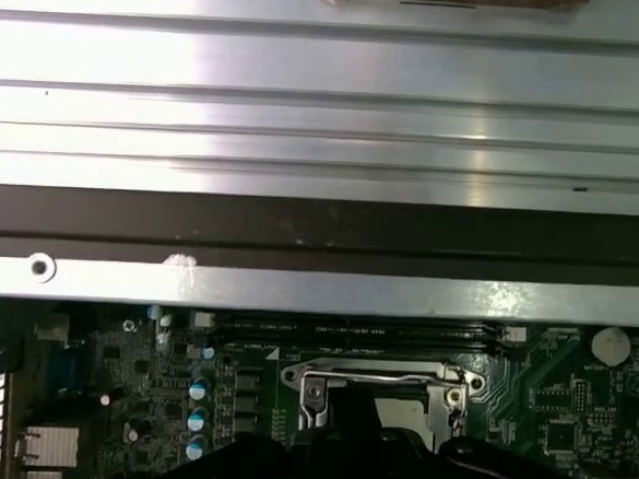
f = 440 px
Tell me the distance between the camera and the cover seen at (377, 382). A rough figure will do.
Answer:
roughly 214 millimeters
Is pixel (140, 365) in excess of 140 millimeters from the lens? (yes/no)
Answer:
yes
Which one is more in the foreground, pixel (436, 337) or pixel (478, 288)?
Answer:
pixel (478, 288)
dist pixel (548, 386) to the cover seen at (377, 382)? A rough figure will do.
Answer:
roughly 89 millimeters
What's the spatial distance between pixel (436, 337) and pixel (315, 189)? A rough figure will do.
Answer:
roughly 106 millimeters
Any idea how far pixel (140, 365) is from pixel (6, 194)? A rough figure will do.
Answer:
roughly 168 millimeters
Checking: how far is pixel (430, 387) from my camera right now? A rough figure will do.
Answer:
roughly 212 millimeters
